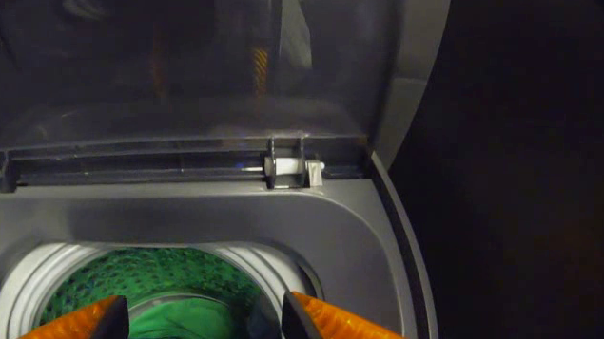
Estimate how far from the lens the lid at <150, 14> is.

13 cm

dist pixel <299, 20> to the lid at <150, 14>?

8 cm

Of pixel <252, 72> and pixel <309, 135>, which is a longer way from the camera?

pixel <309, 135>

Pixel <321, 163> closer than pixel <165, 29>?

no

What's the distance from my viewpoint to pixel <0, 129>?

14 cm

Range to pixel <299, 20>?

16 cm

